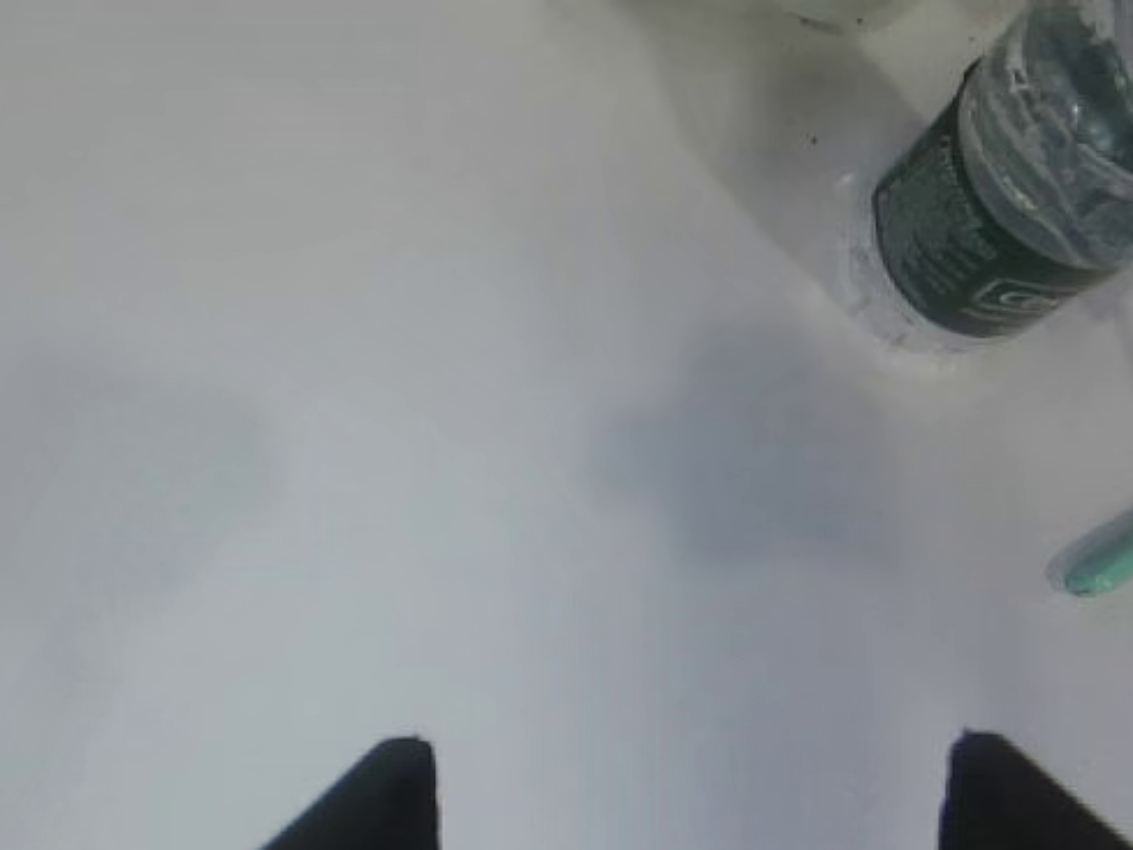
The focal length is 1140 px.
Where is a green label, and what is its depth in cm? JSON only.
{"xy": [960, 267], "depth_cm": 27.6}
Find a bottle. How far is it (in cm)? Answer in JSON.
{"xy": [1115, 121], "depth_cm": 22.2}
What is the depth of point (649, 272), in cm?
32.4
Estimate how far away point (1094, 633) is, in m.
0.334
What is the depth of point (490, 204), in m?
0.318
